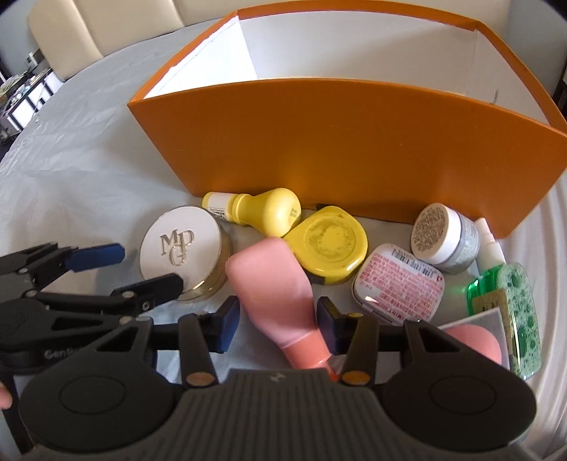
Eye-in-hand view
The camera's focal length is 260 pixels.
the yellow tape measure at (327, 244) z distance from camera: 17.7 cm.
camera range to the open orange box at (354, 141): 13.7 cm.
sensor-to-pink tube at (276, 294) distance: 13.1 cm.
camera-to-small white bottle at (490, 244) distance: 14.0 cm.
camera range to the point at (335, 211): 18.9 cm.
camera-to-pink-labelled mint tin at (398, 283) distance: 15.6 cm.
